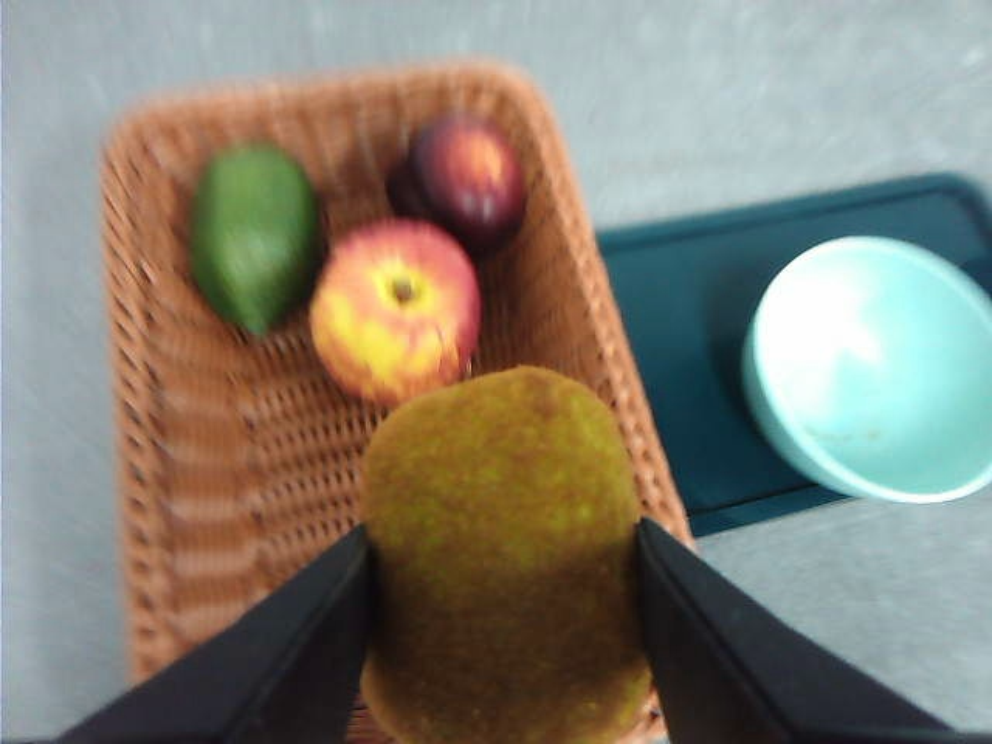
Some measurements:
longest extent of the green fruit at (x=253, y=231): 81mm.
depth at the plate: 360mm.
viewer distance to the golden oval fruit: 109mm.
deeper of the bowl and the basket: The bowl.
